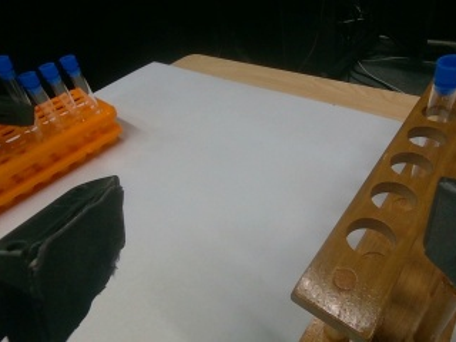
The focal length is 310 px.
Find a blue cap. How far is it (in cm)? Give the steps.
Location: (452, 63)
Edges: (445, 93), (454, 54)
Span in pixels = √((454 − 445)² + (93 − 54)²) = 40 px
Actual span ≈ 2.3 cm
Depth = focal length × actual span ÷ span in pixels = 310 × 2.3 ÷ 40 = 17.8 cm
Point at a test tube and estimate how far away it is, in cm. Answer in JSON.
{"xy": [2, 64], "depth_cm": 30.8}
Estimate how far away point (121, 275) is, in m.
0.255
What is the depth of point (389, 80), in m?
1.657
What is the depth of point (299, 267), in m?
0.235
